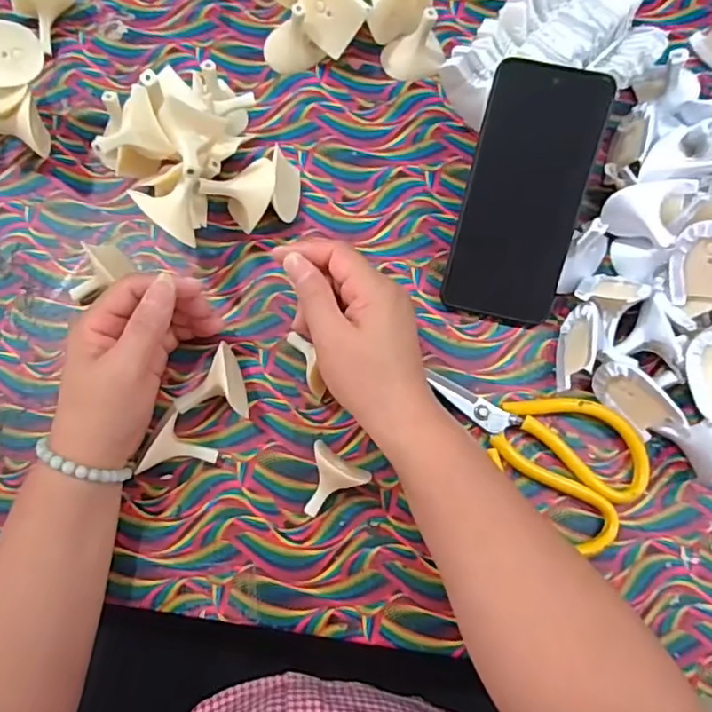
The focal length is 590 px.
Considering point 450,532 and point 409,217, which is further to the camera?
point 409,217

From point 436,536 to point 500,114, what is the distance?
0.277 metres

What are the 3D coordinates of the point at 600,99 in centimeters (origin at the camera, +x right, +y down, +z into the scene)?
(15.7, -16.5, 39.2)

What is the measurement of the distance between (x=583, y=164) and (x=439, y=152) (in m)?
0.113

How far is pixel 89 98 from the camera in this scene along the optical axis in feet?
1.543

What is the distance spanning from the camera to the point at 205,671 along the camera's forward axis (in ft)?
1.593

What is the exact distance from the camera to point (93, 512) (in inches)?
13.81

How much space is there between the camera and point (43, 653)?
0.327m

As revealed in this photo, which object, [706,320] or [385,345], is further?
[706,320]

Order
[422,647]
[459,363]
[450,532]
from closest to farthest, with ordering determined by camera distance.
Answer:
1. [450,532]
2. [422,647]
3. [459,363]

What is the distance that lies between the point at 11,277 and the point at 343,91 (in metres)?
0.297

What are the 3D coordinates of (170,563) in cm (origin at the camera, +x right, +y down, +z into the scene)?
(-12.5, 13.9, 38.8)

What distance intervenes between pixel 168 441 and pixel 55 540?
3.39 inches

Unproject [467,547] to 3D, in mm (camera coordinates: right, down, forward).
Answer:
(63, 109, 341)

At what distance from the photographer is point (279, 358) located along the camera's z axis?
0.423 meters

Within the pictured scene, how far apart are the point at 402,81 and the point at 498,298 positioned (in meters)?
0.201

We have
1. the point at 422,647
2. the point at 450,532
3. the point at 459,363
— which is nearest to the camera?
the point at 450,532

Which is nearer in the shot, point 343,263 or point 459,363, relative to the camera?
point 343,263

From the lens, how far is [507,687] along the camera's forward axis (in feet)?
1.116

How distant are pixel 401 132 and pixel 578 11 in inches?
5.62

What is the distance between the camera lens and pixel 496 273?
0.426 m

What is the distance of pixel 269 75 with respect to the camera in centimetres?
48.0

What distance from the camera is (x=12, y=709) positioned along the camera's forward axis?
31.4 centimetres
